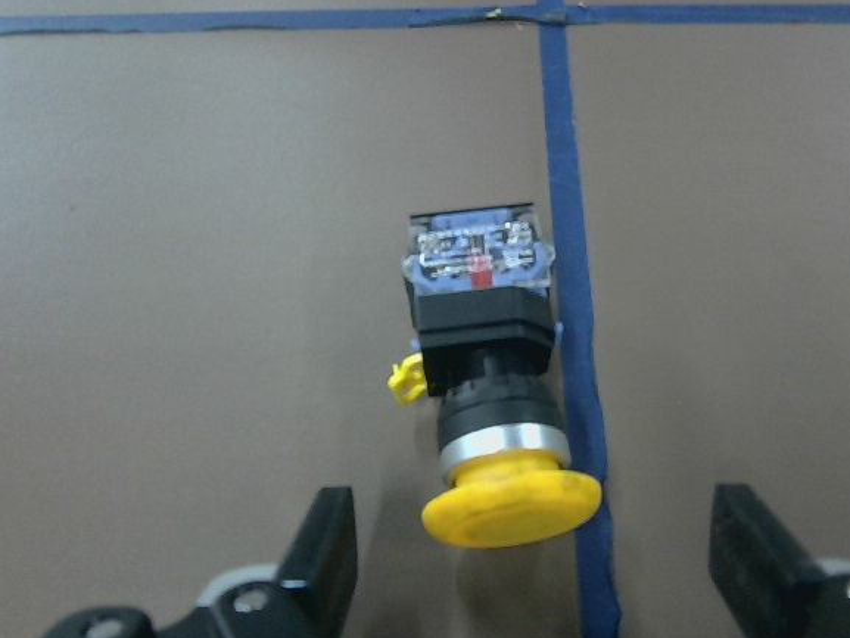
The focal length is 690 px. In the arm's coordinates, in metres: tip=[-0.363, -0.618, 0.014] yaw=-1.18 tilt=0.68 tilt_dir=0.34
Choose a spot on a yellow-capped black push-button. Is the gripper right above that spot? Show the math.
Yellow-capped black push-button: pixel (495, 395)
Where the gripper would land: (532, 514)
Offset right in the picture ≈ -0.010 m
Offset up in the picture ≈ 0.021 m
Picture right, in the arm's axes = (cos(yaw), sin(yaw)) = (cos(-1.18), sin(-1.18)) = (0.381, -0.925)
Picture up, in the arm's axes = (-sin(yaw), cos(yaw)) = (0.925, 0.381)
Move = offset right × picture right + offset up × picture up = -0.010 × (0.381, -0.925) + 0.021 × (0.925, 0.381) = (0.016, 0.017) m
Goal = tip + move = (-0.363, -0.618) + (0.016, 0.017) = (-0.347, -0.601) m
Distance to move = √(0.016² + 0.017²) = 0.023 m
Lined up (within 0.02 m)? 0.023 ≥ 0.02, so no
